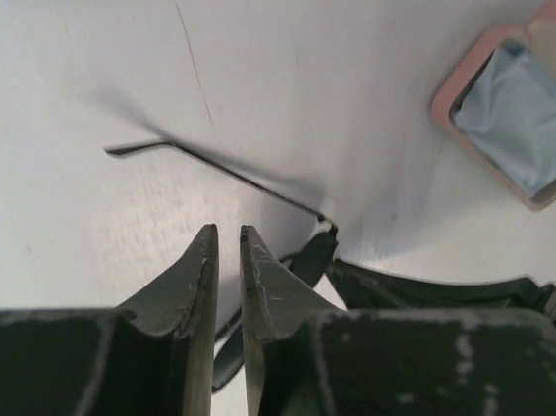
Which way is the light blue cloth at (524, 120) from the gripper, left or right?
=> Right
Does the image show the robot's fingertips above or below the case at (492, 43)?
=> Below
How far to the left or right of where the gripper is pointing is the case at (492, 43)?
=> Right: 15.4 cm
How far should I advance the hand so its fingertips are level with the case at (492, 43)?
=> 13.7 cm
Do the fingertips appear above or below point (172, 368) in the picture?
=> Above
